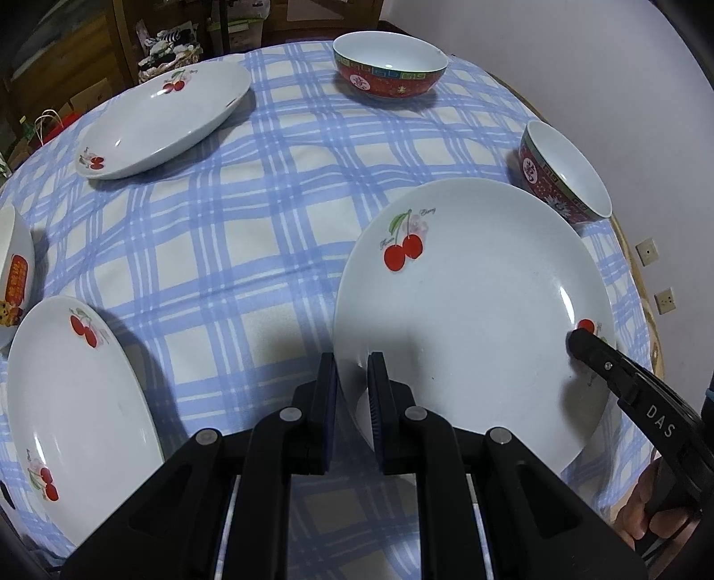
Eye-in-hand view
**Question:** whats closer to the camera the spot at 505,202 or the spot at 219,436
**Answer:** the spot at 219,436

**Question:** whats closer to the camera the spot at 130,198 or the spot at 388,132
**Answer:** the spot at 130,198

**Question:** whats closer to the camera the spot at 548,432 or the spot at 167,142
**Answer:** the spot at 548,432

